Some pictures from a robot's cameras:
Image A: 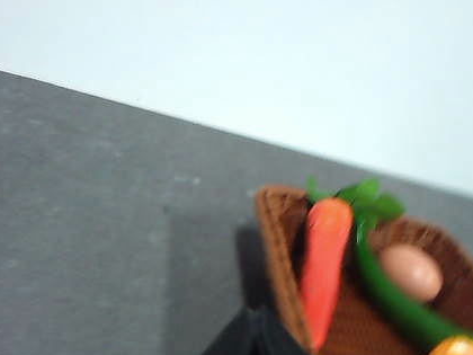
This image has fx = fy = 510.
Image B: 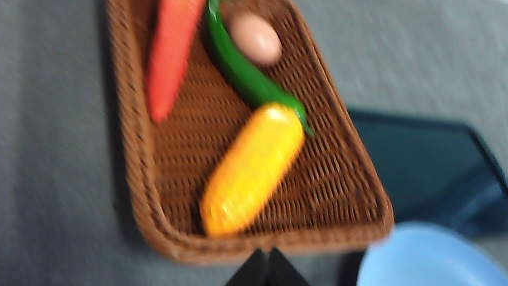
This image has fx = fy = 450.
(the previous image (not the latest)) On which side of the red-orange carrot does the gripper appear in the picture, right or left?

left

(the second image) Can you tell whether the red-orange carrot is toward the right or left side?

left

